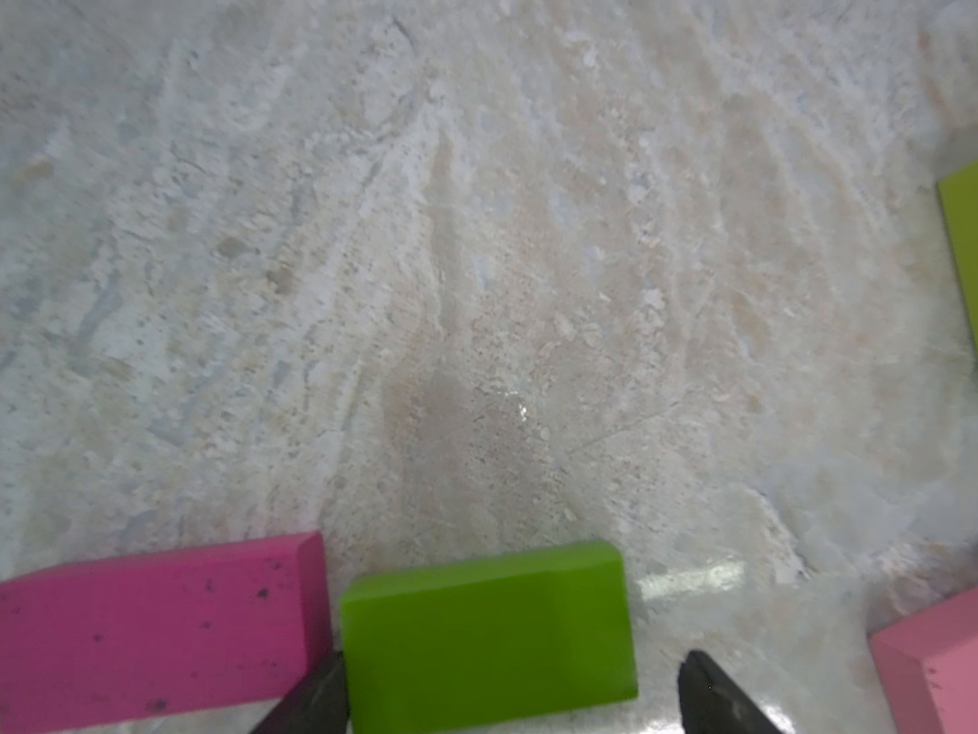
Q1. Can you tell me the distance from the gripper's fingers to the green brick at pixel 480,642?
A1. Distance from the claw tips to the green brick at pixel 480,642 is estimated at 1.0 cm.

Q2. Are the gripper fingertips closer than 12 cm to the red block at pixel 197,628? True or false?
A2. true

